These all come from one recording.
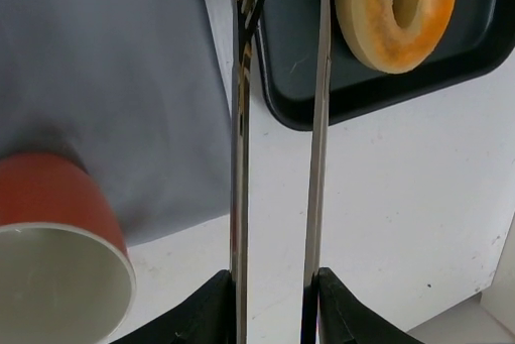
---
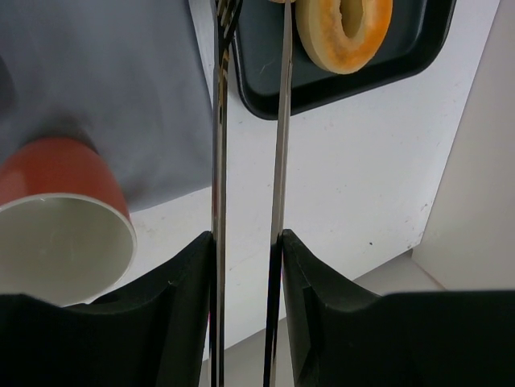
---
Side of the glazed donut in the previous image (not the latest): right.
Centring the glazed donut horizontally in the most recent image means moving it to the left.
